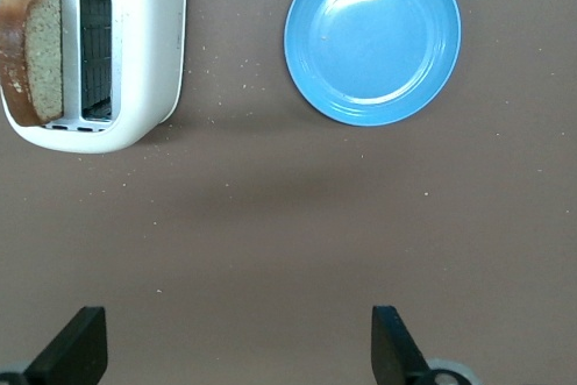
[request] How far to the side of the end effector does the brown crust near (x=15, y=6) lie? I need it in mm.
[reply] left: 163 mm
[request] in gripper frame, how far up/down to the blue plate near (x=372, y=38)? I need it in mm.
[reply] up: 154 mm
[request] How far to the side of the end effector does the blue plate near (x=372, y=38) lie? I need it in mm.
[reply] right: 130 mm
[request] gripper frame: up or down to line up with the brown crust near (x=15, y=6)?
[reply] up
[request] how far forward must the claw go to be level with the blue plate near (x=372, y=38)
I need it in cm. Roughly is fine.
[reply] 37 cm
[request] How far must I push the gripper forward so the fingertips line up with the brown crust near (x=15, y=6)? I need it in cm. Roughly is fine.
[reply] 15 cm
